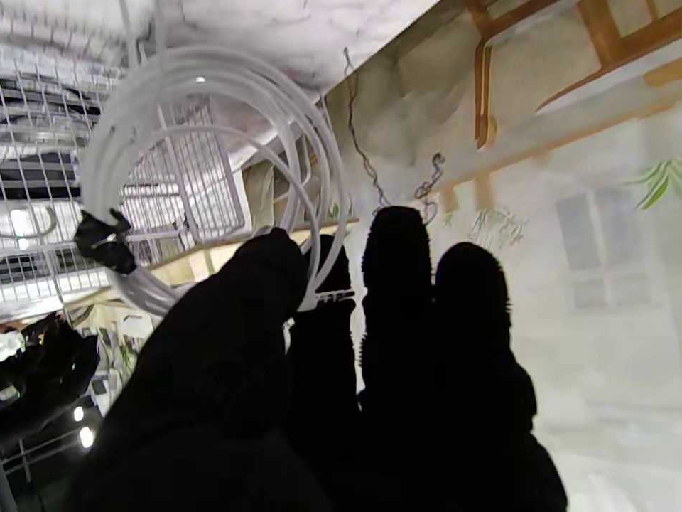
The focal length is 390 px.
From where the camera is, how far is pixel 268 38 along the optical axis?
0.380 meters

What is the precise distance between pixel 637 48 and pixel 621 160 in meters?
0.123

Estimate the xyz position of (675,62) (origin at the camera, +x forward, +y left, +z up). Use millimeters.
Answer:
(435, -358, 206)

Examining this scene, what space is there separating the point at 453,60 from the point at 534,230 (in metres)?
0.294

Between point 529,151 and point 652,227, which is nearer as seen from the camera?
point 652,227

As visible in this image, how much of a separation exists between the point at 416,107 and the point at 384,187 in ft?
0.481

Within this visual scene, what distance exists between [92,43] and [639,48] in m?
0.561

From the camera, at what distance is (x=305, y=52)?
42.2 centimetres

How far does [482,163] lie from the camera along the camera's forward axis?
0.600m

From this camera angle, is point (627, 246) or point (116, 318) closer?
point (627, 246)

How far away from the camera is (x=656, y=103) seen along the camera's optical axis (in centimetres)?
44.7

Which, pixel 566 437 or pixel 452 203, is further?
pixel 452 203

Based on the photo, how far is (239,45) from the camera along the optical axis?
0.376 m

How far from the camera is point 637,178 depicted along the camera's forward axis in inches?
18.17

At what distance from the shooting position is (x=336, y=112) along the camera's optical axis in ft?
2.708

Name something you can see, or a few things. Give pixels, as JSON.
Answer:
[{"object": "black tie", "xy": [104, 240]}]

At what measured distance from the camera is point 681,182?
432 millimetres

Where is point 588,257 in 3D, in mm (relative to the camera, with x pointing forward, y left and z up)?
(500, -310, -2)
